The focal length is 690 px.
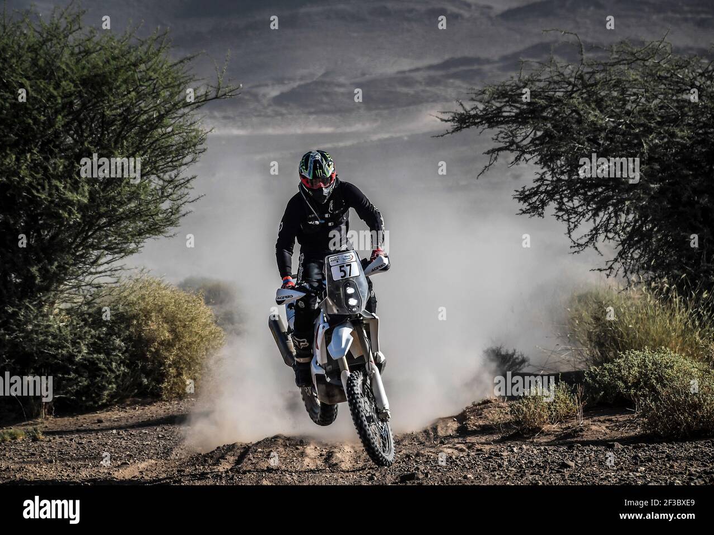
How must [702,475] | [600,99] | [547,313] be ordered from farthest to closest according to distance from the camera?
[547,313]
[600,99]
[702,475]

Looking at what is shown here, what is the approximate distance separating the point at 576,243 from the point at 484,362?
17.1ft

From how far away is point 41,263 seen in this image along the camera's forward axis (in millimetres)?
13103

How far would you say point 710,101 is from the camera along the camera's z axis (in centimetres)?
1519

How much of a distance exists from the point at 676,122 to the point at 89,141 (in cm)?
1246

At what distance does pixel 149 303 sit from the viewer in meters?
14.5

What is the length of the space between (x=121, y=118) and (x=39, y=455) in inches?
256

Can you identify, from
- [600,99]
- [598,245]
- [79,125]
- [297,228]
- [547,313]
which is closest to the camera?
[297,228]

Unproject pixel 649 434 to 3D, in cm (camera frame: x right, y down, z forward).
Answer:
(335, 192, 794)

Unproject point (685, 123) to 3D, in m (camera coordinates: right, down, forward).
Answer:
(7.37, -3.22, 15.52)

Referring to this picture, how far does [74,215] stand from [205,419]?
4658mm

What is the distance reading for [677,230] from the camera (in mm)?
14934

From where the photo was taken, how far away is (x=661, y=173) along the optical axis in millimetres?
15161

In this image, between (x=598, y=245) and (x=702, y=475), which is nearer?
(x=702, y=475)

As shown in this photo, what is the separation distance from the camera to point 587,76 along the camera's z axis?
1683cm

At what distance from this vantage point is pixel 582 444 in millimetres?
7801

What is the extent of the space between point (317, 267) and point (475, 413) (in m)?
4.00

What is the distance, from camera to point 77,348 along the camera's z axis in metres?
13.3

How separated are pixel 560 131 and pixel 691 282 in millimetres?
4497

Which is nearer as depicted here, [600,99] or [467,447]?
[467,447]

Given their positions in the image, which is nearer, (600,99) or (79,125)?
(79,125)

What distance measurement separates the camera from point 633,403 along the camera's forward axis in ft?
31.0

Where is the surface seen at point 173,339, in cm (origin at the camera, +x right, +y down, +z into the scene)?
(-377, 148, 1428)
